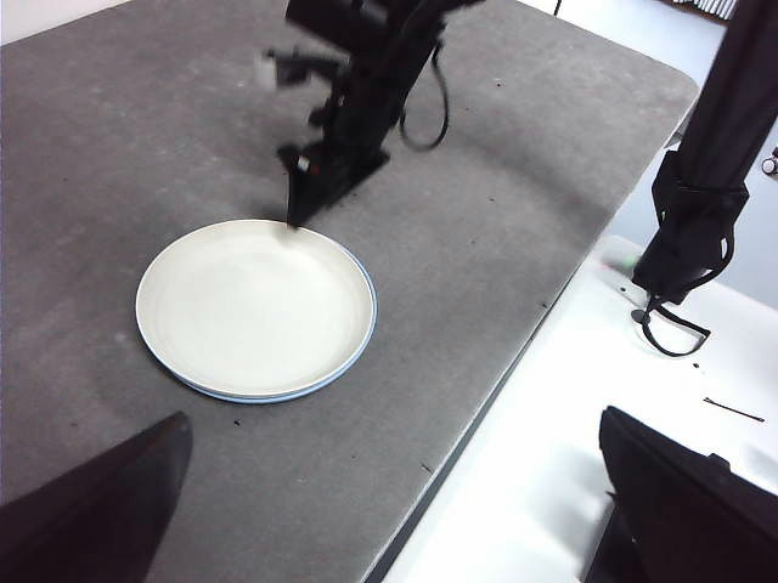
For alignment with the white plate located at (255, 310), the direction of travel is left.
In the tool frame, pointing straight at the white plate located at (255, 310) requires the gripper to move down.
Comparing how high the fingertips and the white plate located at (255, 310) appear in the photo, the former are lower.
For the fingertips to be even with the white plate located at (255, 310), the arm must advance 37.9 centimeters.
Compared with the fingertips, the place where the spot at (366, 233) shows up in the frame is higher.
